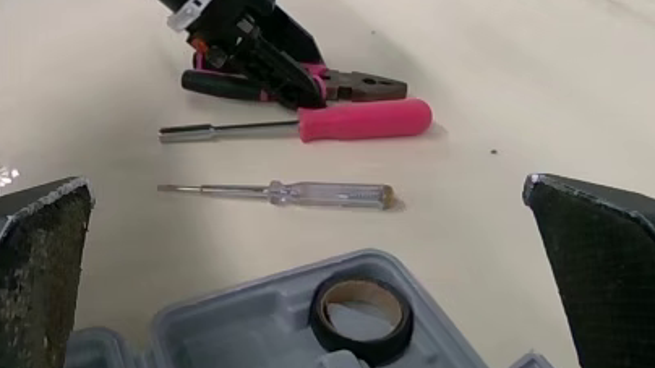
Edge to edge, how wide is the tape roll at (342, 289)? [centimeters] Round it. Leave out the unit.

4

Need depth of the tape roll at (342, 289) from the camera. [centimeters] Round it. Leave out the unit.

29

